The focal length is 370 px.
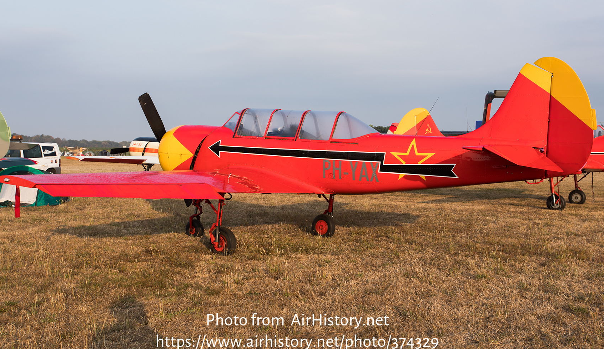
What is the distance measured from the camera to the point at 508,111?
6.70m

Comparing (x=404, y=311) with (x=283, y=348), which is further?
(x=404, y=311)

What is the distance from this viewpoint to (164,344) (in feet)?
10.8

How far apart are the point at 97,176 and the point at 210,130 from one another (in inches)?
102

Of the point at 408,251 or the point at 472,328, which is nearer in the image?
the point at 472,328

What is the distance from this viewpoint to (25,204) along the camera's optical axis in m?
10.7

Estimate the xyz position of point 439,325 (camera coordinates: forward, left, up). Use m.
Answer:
(3.63, -1.34, -1.47)

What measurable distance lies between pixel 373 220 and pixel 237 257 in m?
4.20

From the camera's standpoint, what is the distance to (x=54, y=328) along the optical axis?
3.48m

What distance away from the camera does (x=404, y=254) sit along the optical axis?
608 centimetres

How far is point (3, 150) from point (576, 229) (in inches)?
573

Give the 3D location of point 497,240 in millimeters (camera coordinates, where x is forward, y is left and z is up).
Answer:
(6984, -3641, -1235)

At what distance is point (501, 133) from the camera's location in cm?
669

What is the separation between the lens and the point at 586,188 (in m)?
16.5

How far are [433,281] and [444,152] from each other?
2.51 metres

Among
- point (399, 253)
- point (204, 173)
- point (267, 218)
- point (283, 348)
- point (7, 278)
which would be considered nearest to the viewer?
point (283, 348)

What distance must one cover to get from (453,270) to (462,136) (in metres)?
2.72

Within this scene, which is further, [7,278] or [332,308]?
[7,278]

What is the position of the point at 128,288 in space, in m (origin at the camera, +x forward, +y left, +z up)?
(4.59, 2.15, -1.41)

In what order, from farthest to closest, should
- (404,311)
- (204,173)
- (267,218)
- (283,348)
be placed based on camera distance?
(267,218) > (204,173) > (404,311) > (283,348)

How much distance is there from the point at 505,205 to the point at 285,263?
899 centimetres

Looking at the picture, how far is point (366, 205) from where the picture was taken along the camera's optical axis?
1178cm

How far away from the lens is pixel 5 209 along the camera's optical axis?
10.3 m
